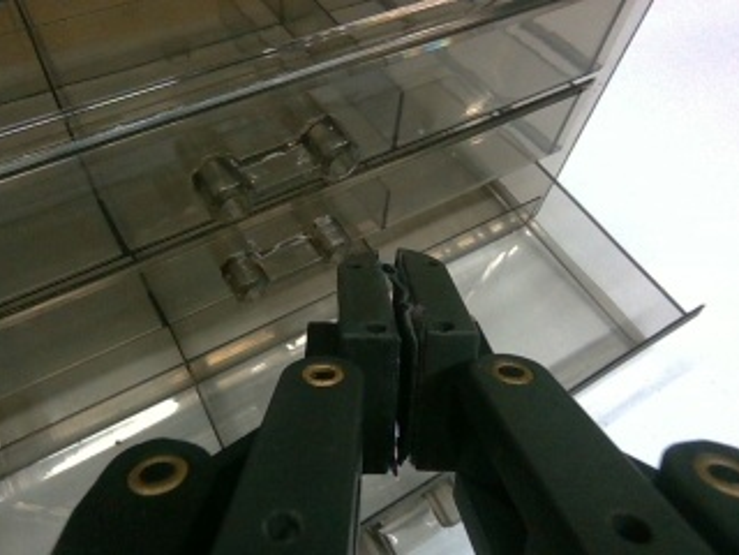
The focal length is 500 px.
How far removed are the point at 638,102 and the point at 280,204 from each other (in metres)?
0.235

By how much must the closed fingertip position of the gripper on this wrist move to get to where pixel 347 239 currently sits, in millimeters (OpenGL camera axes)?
(-9, 18, -24)

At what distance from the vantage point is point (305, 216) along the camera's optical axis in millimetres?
131

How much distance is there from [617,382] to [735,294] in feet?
0.231

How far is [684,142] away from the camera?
256 mm

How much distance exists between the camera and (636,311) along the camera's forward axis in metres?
0.199

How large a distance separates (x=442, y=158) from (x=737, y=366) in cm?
13.9

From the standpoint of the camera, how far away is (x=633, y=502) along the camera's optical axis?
0.049m

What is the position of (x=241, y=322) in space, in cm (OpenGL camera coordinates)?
(-4.6, -1.6, -17.8)

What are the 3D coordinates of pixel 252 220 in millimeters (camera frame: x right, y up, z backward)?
(-28, 14, -120)

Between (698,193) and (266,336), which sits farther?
(698,193)

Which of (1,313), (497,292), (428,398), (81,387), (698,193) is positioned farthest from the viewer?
(698,193)

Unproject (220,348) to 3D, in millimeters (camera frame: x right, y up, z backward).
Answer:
(-52, -25, -173)

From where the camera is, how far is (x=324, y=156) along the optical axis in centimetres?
10.9

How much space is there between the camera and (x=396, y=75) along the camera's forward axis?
114 millimetres

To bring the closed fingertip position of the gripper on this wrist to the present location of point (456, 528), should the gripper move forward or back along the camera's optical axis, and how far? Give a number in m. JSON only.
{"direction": "forward", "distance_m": 0.038}

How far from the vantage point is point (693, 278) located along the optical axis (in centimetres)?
21.1

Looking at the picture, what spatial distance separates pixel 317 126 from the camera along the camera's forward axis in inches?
4.32

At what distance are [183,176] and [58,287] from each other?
3.7 cm

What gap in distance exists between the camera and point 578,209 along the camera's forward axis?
0.225 metres

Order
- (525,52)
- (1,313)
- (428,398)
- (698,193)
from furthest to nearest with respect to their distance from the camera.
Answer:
(698,193) → (525,52) → (1,313) → (428,398)

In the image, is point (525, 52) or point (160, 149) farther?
point (525, 52)

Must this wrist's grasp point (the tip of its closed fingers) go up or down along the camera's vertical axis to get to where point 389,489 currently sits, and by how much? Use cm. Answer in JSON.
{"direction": "down", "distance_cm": 5.8}

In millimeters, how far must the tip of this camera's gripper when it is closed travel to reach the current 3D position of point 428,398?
38

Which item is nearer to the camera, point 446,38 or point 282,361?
point 446,38

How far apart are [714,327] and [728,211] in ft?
0.217

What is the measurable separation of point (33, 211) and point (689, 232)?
242 mm
